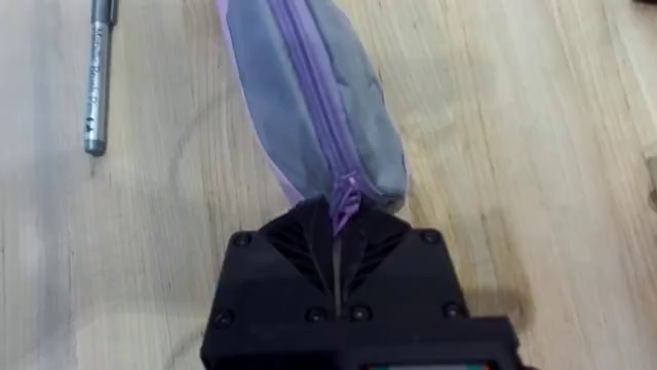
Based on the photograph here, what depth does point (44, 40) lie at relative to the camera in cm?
28.0

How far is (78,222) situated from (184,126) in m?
0.10

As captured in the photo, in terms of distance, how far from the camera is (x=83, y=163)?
26.2 cm

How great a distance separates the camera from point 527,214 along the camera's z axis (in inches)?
10.01

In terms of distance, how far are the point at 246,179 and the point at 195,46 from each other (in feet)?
0.36

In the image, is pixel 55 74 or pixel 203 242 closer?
pixel 203 242

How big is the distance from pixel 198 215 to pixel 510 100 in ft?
0.77

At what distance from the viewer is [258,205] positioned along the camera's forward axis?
0.26 m

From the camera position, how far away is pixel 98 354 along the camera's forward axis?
0.24 meters

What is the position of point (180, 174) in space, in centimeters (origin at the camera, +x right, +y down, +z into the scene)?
(-10.6, -0.4, 26.0)

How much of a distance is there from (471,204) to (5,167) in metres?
0.32

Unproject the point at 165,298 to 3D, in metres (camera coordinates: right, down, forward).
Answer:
(-0.109, 0.078, 0.245)

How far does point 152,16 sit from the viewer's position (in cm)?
28.3

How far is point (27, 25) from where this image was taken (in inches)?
11.11

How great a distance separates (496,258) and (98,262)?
0.867 feet

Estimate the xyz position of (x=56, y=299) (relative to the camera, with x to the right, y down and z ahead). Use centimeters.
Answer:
(-18.0, 7.8, 24.5)

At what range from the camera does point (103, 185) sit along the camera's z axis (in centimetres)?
25.9

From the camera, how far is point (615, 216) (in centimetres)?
25.4

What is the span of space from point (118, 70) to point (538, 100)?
306 mm
